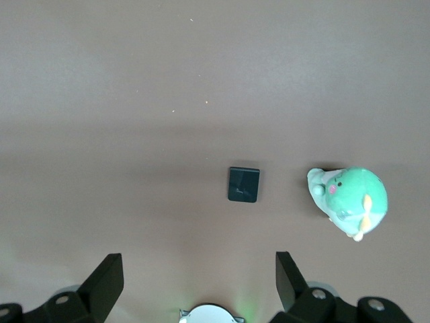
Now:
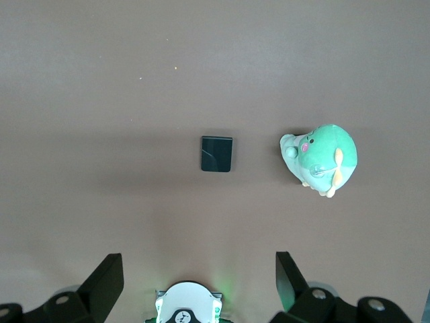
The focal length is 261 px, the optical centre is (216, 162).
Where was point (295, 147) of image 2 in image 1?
[323, 185]
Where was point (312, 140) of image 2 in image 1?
[340, 184]
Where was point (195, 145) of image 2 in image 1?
[223, 175]
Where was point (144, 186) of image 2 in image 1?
[173, 211]
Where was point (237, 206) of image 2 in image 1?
[262, 236]
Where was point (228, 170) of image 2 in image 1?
[254, 201]
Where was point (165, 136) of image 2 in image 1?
[194, 166]
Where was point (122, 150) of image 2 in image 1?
[154, 177]
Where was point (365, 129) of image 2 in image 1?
[399, 166]
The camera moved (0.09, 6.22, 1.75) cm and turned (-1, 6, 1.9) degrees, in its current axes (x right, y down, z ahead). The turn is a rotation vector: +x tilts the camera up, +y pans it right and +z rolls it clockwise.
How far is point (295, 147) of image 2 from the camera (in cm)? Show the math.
Same point in image 1: (323, 185)
Lens distortion: small
Without the rotation = (323, 185) rotated by (1, -6, -1.9) degrees = (293, 177)
Parallax in y = 177 - 147 = 30 px
Pixels from centre = 177 - 162 = 15 px
Depth = (focal length · move down - pixels from centre · move ahead) / parallax = (261 · 6.22 - 15 · 1.75) / 30 = (1623.42 - 26.25) / 30 = 1597.17 / 30 = 53.2 cm
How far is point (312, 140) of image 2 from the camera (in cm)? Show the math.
Same point in image 1: (340, 184)
Lens distortion: small
Without the rotation = (340, 184) rotated by (1, -6, -1.9) degrees = (308, 175)
Parallax in y = 175 - 140 = 35 px
Pixels from centre = 175 - 162 = 13 px
Depth = (focal length · move down - pixels from centre · move ahead) / parallax = (261 · 6.22 - 13 · 1.75) / 35 = (1623.42 - 22.75) / 35 = 1600.67 / 35 = 45.7 cm
